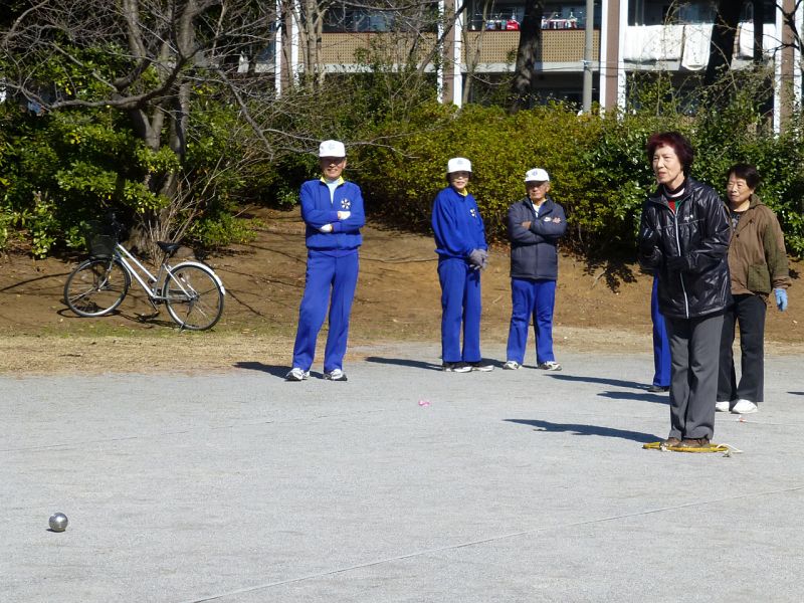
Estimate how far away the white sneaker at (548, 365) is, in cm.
1855.0
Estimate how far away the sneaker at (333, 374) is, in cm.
1715.0
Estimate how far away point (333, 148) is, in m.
16.885
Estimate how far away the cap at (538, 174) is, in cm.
1845.0
